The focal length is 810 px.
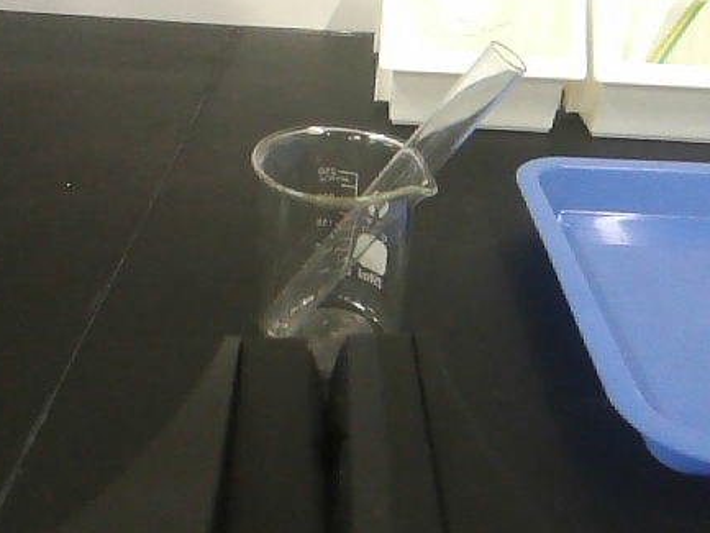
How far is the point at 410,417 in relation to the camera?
0.09m

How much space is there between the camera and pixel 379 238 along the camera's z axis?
35.1 cm

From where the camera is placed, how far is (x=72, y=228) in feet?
1.55

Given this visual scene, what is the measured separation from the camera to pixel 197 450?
88mm

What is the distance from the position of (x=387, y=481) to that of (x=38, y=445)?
0.926ft

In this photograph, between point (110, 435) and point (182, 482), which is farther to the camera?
point (110, 435)

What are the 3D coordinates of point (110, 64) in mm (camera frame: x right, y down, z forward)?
(-223, -183, 717)

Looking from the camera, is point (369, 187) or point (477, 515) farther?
point (369, 187)

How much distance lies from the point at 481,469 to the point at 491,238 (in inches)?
16.03

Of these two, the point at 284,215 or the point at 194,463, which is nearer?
the point at 194,463

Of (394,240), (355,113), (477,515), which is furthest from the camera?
(355,113)

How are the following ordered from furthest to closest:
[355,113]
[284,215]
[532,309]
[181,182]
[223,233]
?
[355,113], [181,182], [223,233], [532,309], [284,215]

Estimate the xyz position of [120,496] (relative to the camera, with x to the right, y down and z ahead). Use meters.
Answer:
(-0.023, 0.022, 0.080)

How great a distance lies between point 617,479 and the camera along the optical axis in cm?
33.4

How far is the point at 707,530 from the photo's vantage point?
31.6cm

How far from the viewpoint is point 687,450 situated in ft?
1.00

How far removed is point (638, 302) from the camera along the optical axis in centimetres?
43.7

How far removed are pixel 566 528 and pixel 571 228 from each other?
22.9 centimetres

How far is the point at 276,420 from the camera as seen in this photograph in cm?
9.5

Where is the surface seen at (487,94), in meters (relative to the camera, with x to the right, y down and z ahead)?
(0.052, -0.068, 0.316)

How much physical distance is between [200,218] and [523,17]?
371mm

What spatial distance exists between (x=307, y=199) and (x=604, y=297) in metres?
0.20

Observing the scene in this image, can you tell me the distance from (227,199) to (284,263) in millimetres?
171
